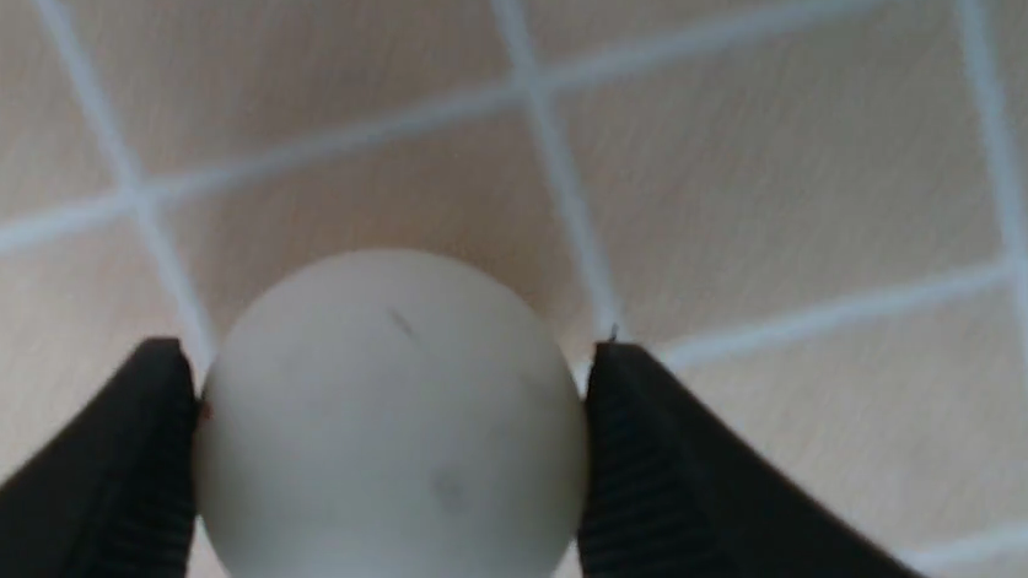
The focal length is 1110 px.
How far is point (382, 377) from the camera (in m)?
0.096
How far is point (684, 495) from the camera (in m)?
0.087
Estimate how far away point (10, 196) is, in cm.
12.6
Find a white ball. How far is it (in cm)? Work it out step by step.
Position in the image: (391, 453)
Opposite edges: (204, 414), (582, 414)
Span in the image = 582 − 204 = 378 px
True span ≈ 3.5 cm
Distance from the camera = focal length × true span ÷ span in the image = 1110 × 3.5 ÷ 378 = 10.3 cm
